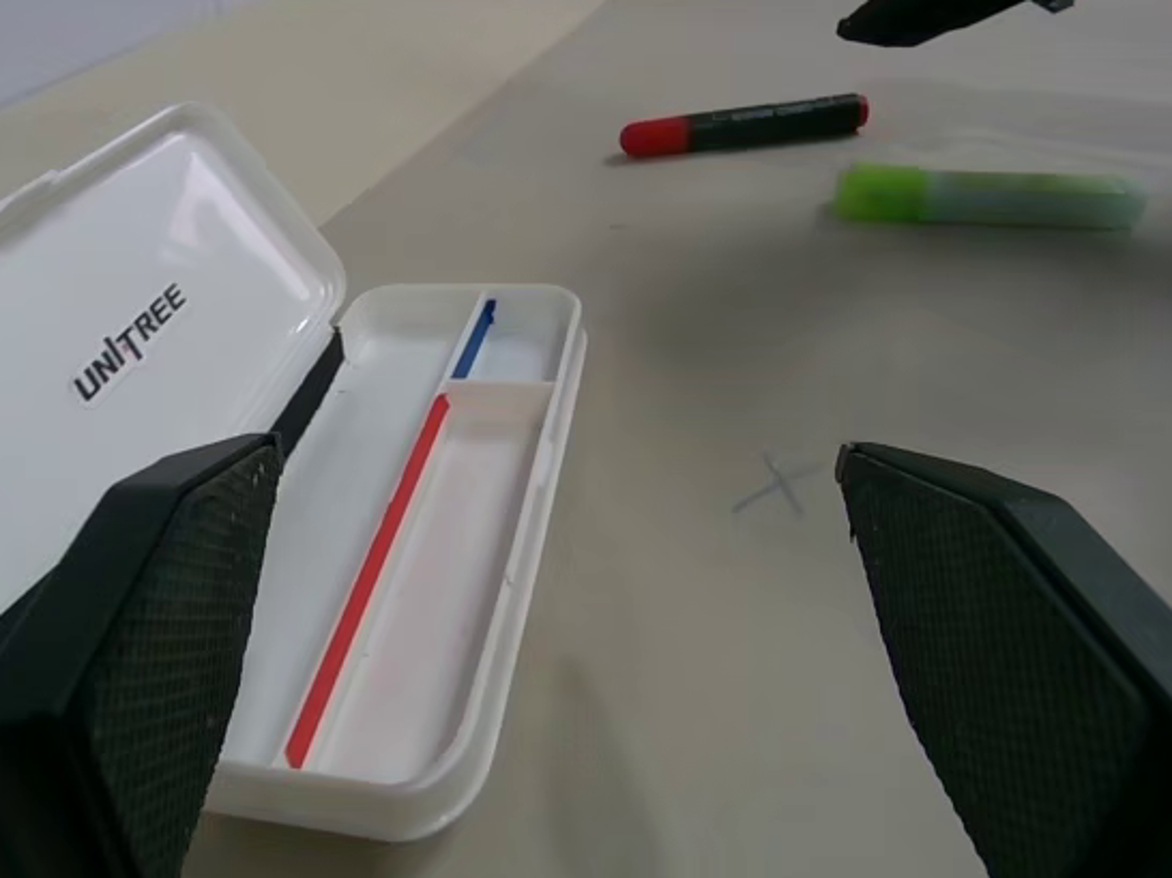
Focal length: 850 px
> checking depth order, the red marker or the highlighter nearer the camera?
The highlighter
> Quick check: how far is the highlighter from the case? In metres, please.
About 0.205 metres
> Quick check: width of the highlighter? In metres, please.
About 0.022 metres
